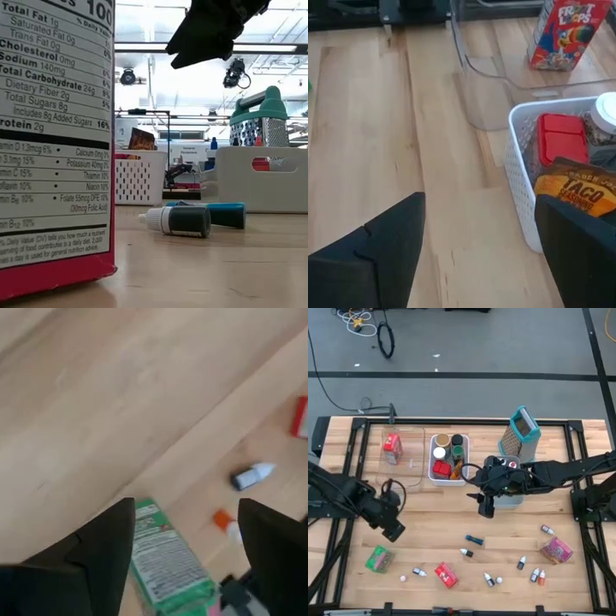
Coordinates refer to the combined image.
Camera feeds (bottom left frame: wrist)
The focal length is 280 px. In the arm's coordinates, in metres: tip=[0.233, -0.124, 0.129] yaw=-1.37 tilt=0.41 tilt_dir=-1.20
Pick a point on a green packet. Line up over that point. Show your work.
Green packet: at (167, 564)
Where the gripper would land: (110, 445)
Offset right in the picture ≈ 0.012 m
Offset up in the picture ≈ -0.058 m
Picture right, in the arm's axes = (cos(yaw), sin(yaw)) = (cos(-1.37), sin(-1.37)) = (0.199, -0.980)
Picture up, in the arm's axes = (-sin(yaw), cos(yaw)) = (0.980, 0.199)
Move = offset right × picture right + offset up × picture up = 0.012 × (0.199, -0.980) + (-0.058) × (0.980, 0.199) = (-0.054, -0.023) m
Target = tip + move = (0.233, -0.124) + (-0.054, -0.023) = (0.179, -0.147) m
Length of the move = √((-0.054)² + (-0.023)²) = 0.059 m
Lined up before the move (within 0.02 m)? 0.059 ≥ 0.02, so no
